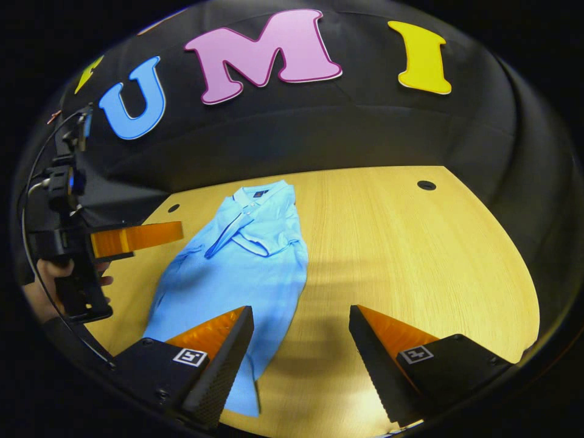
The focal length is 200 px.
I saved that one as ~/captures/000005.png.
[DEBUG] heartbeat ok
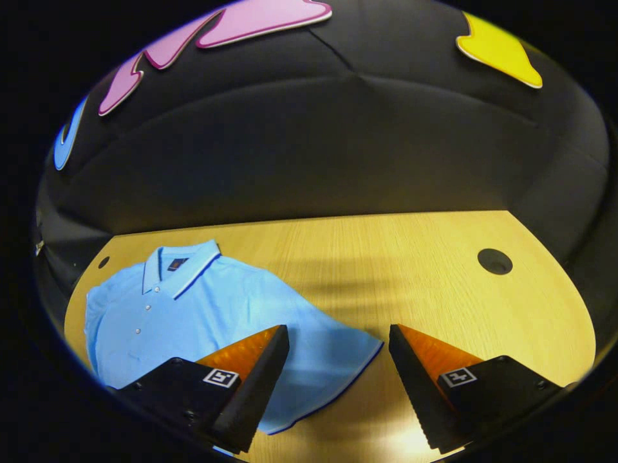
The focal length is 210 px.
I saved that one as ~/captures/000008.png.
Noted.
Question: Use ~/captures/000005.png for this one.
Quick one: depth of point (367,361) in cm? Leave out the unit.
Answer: 8.2

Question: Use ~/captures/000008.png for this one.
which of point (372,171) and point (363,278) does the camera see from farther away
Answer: point (372,171)

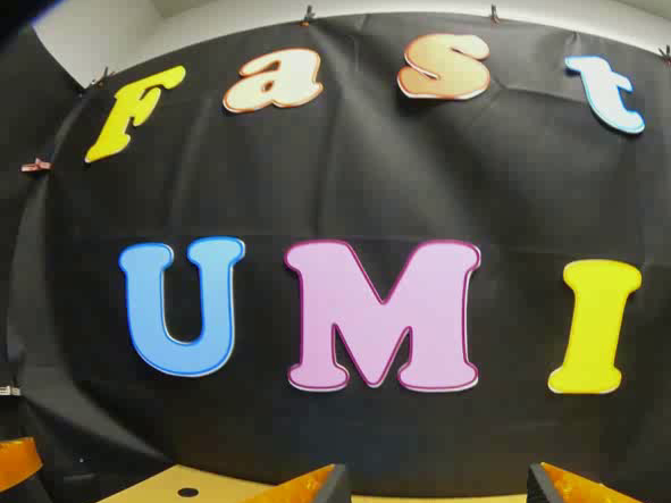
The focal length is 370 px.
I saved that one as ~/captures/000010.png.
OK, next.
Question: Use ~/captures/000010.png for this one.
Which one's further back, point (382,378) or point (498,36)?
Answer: point (498,36)

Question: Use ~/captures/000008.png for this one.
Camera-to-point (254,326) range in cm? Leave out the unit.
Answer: 18.6

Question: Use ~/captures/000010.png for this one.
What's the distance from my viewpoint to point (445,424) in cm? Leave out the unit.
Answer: 59.1

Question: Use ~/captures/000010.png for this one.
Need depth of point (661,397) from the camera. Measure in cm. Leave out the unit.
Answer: 47.0

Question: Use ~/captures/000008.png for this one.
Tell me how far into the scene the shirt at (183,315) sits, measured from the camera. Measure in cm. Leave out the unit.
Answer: 20.1

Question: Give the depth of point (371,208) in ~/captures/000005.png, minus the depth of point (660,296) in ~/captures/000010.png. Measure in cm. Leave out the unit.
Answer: -10.6

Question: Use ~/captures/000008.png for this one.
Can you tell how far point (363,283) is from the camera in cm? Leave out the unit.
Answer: 20.9

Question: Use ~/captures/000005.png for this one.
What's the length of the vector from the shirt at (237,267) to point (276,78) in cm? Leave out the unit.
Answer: 49.3

